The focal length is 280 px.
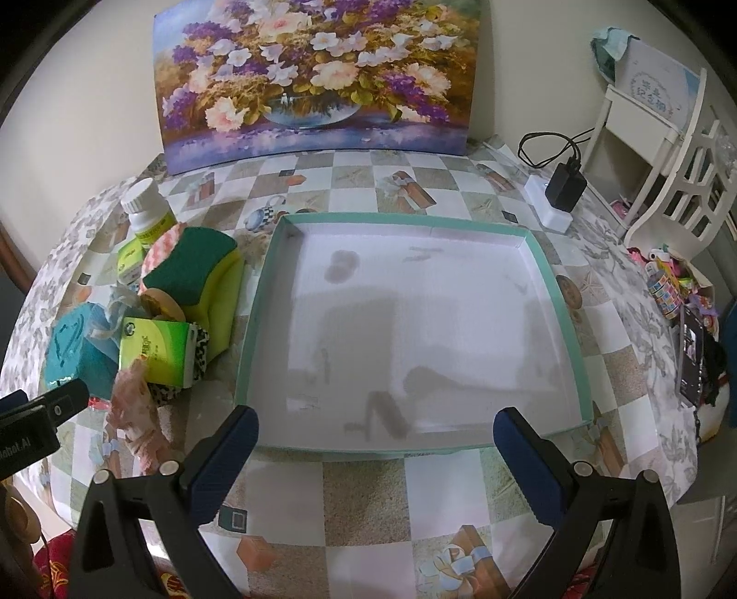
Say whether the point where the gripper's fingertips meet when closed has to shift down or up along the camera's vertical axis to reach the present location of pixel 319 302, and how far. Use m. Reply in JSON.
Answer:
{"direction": "up", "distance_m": 0.057}

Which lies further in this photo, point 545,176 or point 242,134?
point 545,176

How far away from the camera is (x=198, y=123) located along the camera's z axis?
350mm

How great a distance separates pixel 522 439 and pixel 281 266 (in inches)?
10.51

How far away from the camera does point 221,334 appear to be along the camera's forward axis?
9.32 inches

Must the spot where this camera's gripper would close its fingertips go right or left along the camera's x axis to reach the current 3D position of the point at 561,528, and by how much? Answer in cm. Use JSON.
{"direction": "right", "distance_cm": 4.3}

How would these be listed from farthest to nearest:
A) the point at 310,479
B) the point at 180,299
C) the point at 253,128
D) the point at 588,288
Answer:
the point at 253,128, the point at 588,288, the point at 180,299, the point at 310,479

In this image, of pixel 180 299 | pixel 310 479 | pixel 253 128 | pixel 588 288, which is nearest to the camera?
pixel 310 479

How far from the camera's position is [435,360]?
0.24 meters

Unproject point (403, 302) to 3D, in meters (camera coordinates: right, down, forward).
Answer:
(0.028, -0.021, 0.265)

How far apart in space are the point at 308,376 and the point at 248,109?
1.545 ft

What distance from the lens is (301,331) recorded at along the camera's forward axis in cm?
24.5

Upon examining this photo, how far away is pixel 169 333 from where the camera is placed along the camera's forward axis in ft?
0.55

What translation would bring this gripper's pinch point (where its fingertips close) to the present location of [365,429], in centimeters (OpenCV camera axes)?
(-0.8, 4.4, 7.7)

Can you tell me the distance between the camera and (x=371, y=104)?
0.38 m

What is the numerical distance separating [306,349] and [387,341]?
0.07 m

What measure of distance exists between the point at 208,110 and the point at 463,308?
0.54 m

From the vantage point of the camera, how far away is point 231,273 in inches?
10.63

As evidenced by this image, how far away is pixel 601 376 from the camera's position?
23.6 cm

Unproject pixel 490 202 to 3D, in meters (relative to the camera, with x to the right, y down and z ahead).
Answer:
(0.173, -0.179, 0.364)

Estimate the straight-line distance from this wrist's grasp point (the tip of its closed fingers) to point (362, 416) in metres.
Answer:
0.09

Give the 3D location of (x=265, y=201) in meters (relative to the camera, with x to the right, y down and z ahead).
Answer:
(-0.151, -0.173, 0.348)

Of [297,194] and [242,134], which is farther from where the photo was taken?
[242,134]

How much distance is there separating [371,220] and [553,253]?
0.26 meters

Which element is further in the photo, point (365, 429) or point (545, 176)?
point (545, 176)

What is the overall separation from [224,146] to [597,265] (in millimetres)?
671

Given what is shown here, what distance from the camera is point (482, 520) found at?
0.551 ft
